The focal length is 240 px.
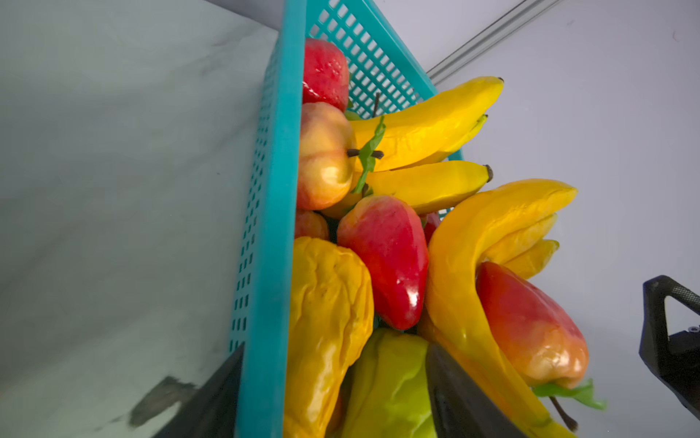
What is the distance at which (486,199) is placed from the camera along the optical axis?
17.8cm

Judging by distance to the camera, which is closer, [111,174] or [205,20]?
[111,174]

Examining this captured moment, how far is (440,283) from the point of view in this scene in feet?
0.471

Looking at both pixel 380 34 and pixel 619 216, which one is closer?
pixel 380 34

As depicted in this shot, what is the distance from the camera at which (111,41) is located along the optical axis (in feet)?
0.527

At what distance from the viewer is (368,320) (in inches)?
4.43

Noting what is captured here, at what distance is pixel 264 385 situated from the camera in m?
0.077

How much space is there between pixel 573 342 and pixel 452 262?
7.7 centimetres

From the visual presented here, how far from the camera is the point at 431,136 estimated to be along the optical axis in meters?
0.186

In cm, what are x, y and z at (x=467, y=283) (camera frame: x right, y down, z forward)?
(7.0, 3.6, 14.1)

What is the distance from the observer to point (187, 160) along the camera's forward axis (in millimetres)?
175

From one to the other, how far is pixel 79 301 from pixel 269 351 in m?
0.115

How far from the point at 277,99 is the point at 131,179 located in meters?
0.111

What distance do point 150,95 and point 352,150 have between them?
0.475ft

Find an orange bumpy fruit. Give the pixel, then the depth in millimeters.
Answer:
(329, 322), 101 millimeters

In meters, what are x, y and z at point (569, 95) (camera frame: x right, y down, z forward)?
(0.434, -0.215, 0.473)

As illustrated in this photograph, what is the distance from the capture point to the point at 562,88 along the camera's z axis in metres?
0.477

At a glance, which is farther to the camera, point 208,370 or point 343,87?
point 343,87
